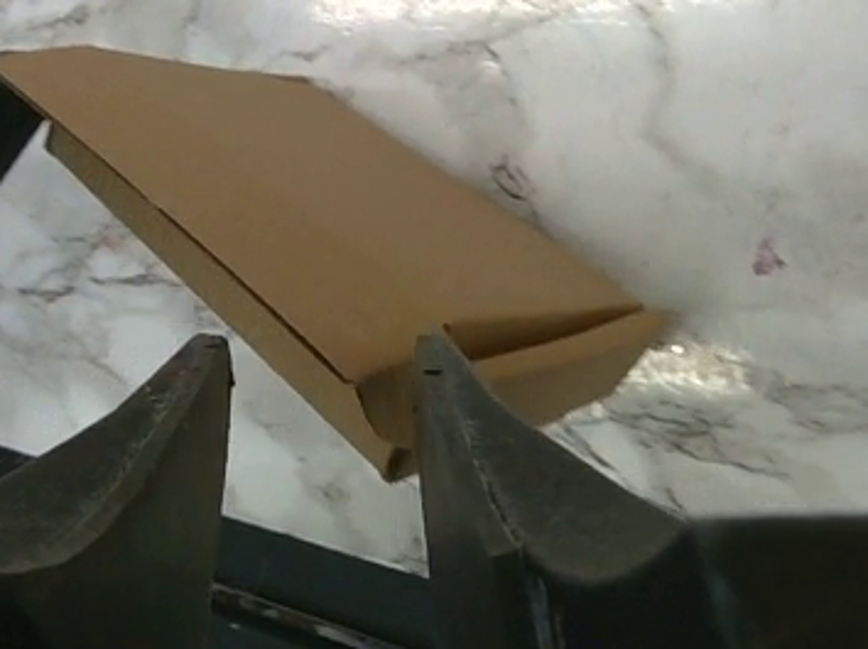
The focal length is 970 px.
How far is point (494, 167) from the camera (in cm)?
26.7
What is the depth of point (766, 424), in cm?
23.7
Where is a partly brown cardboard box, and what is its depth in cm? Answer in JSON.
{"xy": [329, 241], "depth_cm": 18.9}
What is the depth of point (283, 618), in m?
0.329
